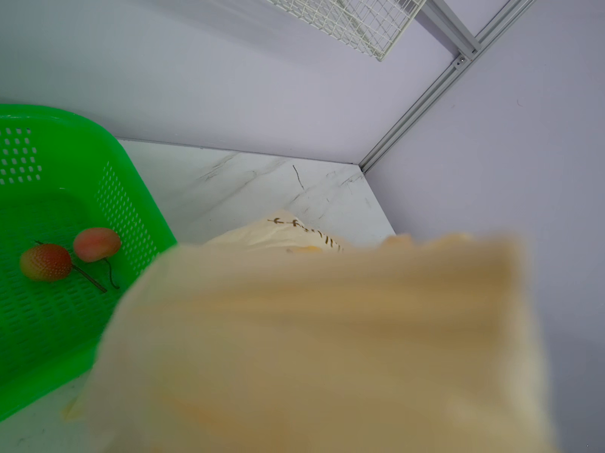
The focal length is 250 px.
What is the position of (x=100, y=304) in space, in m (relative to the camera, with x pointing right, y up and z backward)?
(-0.234, -0.085, -0.308)

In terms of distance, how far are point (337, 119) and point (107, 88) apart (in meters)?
0.448

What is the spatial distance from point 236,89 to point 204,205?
0.203 metres

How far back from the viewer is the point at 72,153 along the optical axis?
319 mm

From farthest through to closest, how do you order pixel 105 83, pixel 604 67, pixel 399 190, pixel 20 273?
pixel 399 190, pixel 604 67, pixel 105 83, pixel 20 273

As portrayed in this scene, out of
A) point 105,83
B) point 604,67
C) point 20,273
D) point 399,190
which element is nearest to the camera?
point 20,273

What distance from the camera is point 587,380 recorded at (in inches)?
19.67

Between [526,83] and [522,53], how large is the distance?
0.207ft

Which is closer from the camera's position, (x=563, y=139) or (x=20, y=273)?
(x=20, y=273)

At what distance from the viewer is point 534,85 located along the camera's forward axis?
1.707 feet

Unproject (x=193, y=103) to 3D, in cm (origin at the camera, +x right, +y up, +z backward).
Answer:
(-18.9, 20.0, -45.1)

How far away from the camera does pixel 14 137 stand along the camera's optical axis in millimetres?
283

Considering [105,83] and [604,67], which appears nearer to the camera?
[105,83]

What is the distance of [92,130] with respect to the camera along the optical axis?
30.8 centimetres

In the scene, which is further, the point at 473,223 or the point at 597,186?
the point at 473,223

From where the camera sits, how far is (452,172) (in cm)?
66.0

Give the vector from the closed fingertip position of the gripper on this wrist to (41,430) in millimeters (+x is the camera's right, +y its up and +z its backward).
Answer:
(-241, -126, -151)

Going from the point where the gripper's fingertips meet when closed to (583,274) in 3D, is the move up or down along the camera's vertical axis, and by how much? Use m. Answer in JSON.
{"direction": "down", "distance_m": 0.042}

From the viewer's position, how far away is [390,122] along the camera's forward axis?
2.401 feet

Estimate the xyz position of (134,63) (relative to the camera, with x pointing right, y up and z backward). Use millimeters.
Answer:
(-237, 215, -369)

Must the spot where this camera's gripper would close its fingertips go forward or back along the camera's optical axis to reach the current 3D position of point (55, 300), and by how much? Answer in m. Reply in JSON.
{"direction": "forward", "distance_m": 0.195}

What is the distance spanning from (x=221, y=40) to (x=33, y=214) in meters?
0.325

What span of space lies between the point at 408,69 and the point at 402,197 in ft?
1.081

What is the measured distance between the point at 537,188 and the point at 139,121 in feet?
2.620

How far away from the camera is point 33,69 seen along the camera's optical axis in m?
0.333

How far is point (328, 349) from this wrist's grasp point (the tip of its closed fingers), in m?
0.079

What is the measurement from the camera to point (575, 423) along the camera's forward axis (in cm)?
51.8
